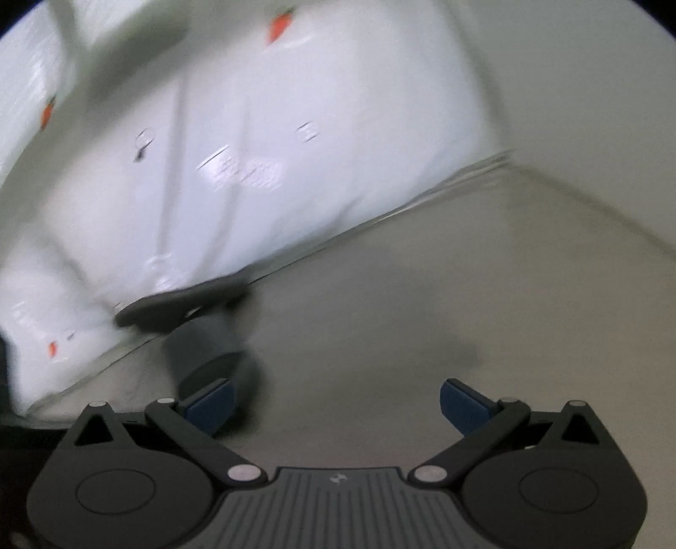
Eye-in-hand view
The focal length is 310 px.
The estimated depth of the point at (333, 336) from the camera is 36.3 centimeters.
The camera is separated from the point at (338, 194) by 51.8 centimeters.
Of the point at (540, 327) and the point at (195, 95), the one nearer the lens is the point at (540, 327).
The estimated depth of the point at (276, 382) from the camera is 34.4 centimeters.
